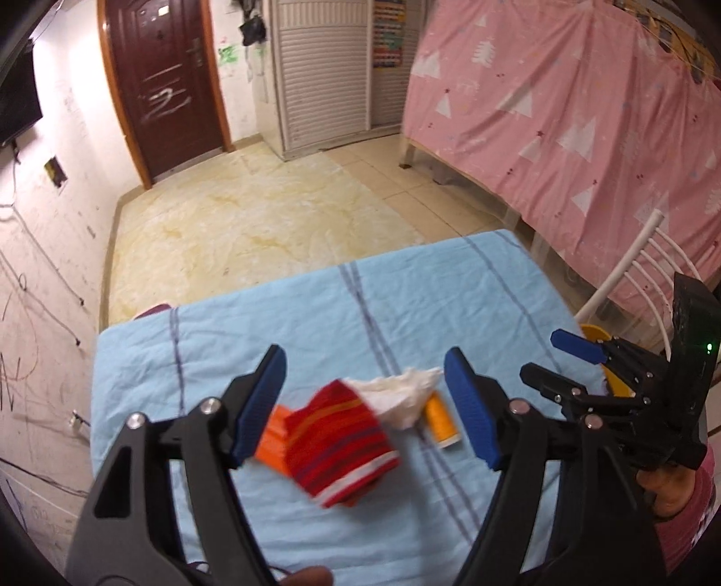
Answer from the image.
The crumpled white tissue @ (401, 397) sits 194 mm from the camera.
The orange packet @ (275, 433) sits 178 mm from the camera.
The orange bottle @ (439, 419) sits 198 mm from the camera.
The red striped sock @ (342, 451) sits 155 mm from the camera.
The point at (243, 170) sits 1859 mm from the camera.
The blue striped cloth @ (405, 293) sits 289 mm from the camera.
